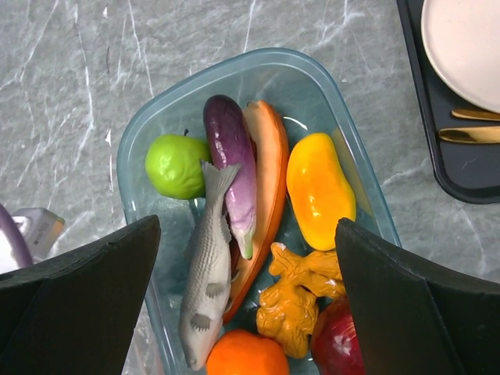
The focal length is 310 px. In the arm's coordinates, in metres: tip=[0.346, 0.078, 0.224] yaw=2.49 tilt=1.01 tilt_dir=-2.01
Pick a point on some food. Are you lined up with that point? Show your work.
Food: pixel (322, 195)
Spot straight below the gripper: (306, 219)
Offset right in the picture ~ 0.015 m
Offset up in the picture ~ 0.023 m
Picture right, in the arm's axes = (cos(yaw), sin(yaw)) = (cos(2.49), sin(2.49)) = (-0.795, 0.606)
Picture up, in the arm's axes = (-sin(yaw), cos(yaw)) = (-0.606, -0.795)
Move = offset right * picture right + offset up * picture up = 0.015 * (-0.795, 0.606) + 0.023 * (-0.606, -0.795) = (-0.026, -0.009) m
Target = tip + move = (0.346, 0.078) + (-0.026, -0.009) = (0.320, 0.069) m
Length of the move = sqrt((-0.026)**2 + (-0.009)**2) = 0.028 m
Lined up (within 0.02 m)? 0.028 >= 0.02, so no
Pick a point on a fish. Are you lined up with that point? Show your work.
Fish: pixel (205, 302)
Spot straight below the gripper: (306, 219)
Offset right in the picture ~ -0.096 m
Offset up in the picture ~ -0.082 m
Picture right, in the arm's axes = (cos(yaw), sin(yaw)) = (cos(2.49), sin(2.49)) = (-0.795, 0.606)
Picture up, in the arm's axes = (-sin(yaw), cos(yaw)) = (-0.606, -0.795)
Move = offset right * picture right + offset up * picture up = -0.096 * (-0.795, 0.606) + (-0.082) * (-0.606, -0.795) = (0.126, 0.007) m
Target = tip + move = (0.346, 0.078) + (0.126, 0.007) = (0.472, 0.085) m
Length of the move = sqrt(0.126**2 + 0.007**2) = 0.126 m
Lined up (within 0.02 m)? 0.126 >= 0.02, so no
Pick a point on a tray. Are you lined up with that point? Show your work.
Tray: pixel (466, 169)
Spot straight below the gripper: (306, 219)
Offset right in the picture ~ 0.153 m
Offset up in the picture ~ 0.049 m
Picture right, in the arm's axes = (cos(yaw), sin(yaw)) = (cos(2.49), sin(2.49)) = (-0.795, 0.606)
Picture up, in the arm's axes = (-sin(yaw), cos(yaw)) = (-0.606, -0.795)
Move = offset right * picture right + offset up * picture up = 0.153 * (-0.795, 0.606) + 0.049 * (-0.606, -0.795) = (-0.151, 0.054) m
Target = tip + move = (0.346, 0.078) + (-0.151, 0.054) = (0.195, 0.132) m
Length of the move = sqrt((-0.151)**2 + 0.054**2) = 0.160 m
Lined up (within 0.02 m)? 0.160 >= 0.02, so no
